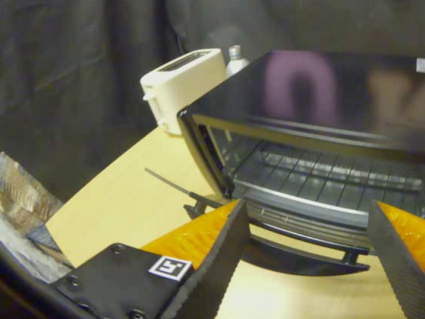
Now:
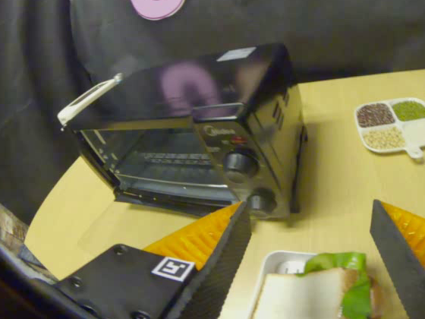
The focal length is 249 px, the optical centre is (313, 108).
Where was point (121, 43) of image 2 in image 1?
[226, 11]
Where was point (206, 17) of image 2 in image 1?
[343, 3]
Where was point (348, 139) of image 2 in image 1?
out of view
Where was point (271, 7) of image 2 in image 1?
[423, 10]
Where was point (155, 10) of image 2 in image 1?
out of view
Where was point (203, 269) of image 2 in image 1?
on the gripper
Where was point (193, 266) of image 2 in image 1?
on the gripper
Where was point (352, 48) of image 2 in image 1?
out of view
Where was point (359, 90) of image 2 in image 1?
out of view
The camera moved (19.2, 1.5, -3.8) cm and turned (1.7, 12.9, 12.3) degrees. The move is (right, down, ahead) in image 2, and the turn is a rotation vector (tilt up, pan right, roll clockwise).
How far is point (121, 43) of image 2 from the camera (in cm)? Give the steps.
Match in image 1: (226, 11)
Lens distortion: too large to triangulate
Depth by eye ≈ 67.8 cm
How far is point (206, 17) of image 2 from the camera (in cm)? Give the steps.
Match in image 1: (343, 3)
Lens distortion: too large to triangulate
Depth by eye ≈ 63.0 cm
